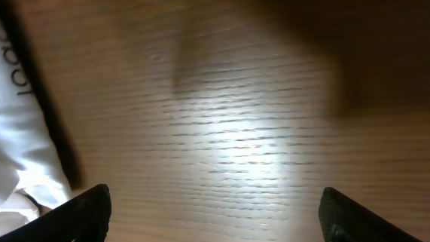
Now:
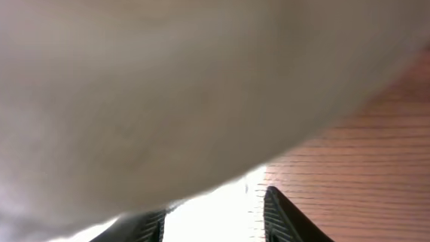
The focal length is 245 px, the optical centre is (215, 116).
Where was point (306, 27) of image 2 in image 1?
out of view
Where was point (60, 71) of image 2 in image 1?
out of view
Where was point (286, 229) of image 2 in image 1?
on the gripper
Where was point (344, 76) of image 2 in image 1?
out of view
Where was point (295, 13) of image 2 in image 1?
out of view
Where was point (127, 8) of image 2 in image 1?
out of view
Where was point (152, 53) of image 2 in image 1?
out of view
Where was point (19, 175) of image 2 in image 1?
out of view
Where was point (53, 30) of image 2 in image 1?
out of view
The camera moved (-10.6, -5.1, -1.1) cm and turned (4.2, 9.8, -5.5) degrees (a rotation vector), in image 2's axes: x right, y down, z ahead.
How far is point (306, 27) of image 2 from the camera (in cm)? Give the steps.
Same point in image 1: out of view, so can't triangulate
Depth by eye ≈ 10.9 cm
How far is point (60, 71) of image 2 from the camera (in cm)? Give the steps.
Same point in image 1: out of view, so can't triangulate
Depth by eye ≈ 13.5 cm
